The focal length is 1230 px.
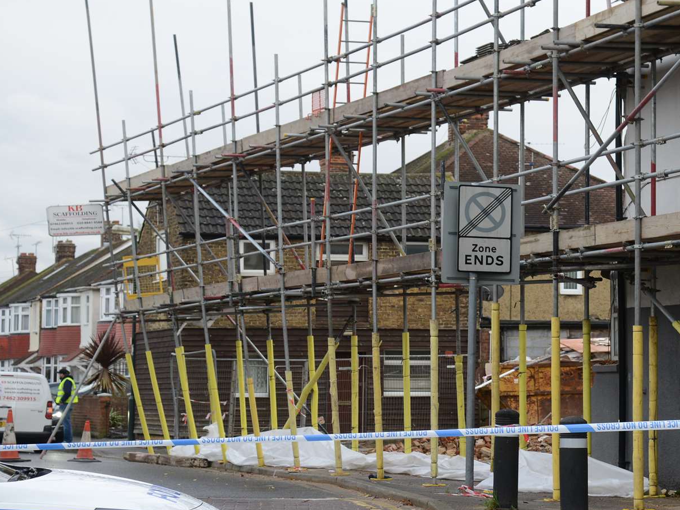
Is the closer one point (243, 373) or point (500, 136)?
point (243, 373)

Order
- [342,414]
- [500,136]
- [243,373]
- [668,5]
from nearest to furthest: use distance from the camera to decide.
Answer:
[668,5], [243,373], [342,414], [500,136]

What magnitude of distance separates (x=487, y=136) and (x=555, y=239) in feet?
80.3

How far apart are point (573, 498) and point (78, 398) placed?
27917mm

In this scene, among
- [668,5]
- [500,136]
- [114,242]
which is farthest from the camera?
[114,242]

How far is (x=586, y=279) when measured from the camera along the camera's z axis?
14.0 m

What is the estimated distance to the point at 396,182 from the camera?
35.2m

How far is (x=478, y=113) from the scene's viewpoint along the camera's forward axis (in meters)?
16.8

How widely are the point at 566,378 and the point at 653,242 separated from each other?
453 inches

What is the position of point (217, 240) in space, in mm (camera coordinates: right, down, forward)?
(-2013, -240, 20502)

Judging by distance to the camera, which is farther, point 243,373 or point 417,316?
point 417,316

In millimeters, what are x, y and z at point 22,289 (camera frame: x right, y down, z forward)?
(-17911, 1933, 70977)

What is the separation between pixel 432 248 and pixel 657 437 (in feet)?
11.5

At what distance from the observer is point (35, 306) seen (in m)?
62.5

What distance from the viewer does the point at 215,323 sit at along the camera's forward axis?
102 ft

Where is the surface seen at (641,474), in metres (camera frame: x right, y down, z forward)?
(2.86, 2.09, 11.54)

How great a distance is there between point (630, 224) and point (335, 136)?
23.5ft

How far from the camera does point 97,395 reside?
112ft

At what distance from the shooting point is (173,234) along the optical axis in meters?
33.0

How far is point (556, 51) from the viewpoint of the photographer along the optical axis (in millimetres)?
13185

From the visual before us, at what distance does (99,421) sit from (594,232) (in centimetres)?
2303

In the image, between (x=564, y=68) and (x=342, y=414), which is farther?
(x=342, y=414)

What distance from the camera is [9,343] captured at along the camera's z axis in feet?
219
